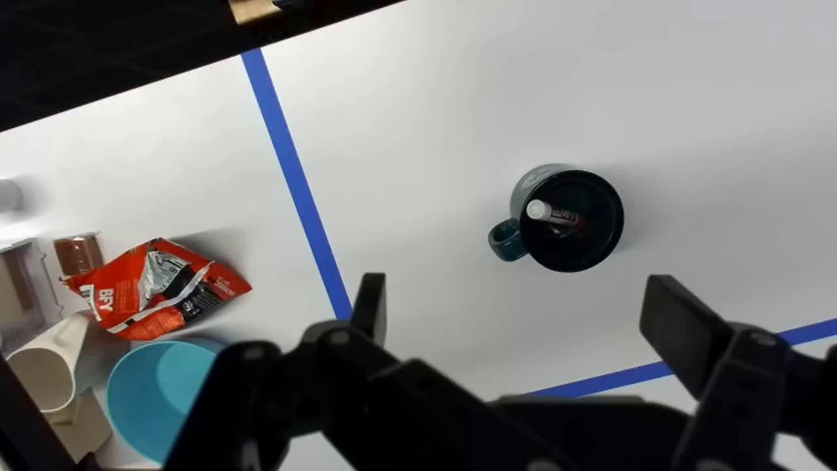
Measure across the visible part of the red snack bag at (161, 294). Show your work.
True size ≈ 10.3 cm
Edge pixels: (139, 245), (177, 328)
Apparent size = √((177 − 139)² + (328 − 245)²) = 91 px
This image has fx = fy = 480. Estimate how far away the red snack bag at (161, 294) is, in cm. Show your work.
Distance from the camera = focal length × true size / apparent size = 480 × 10.3 / 91 = 54.3 cm
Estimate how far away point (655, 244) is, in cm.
57.3
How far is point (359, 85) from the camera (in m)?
0.528
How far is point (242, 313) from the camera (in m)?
0.612
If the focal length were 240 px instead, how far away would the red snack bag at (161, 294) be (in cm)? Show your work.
Distance from the camera = focal length × true size / apparent size = 240 × 10.3 / 91 = 27.2 cm
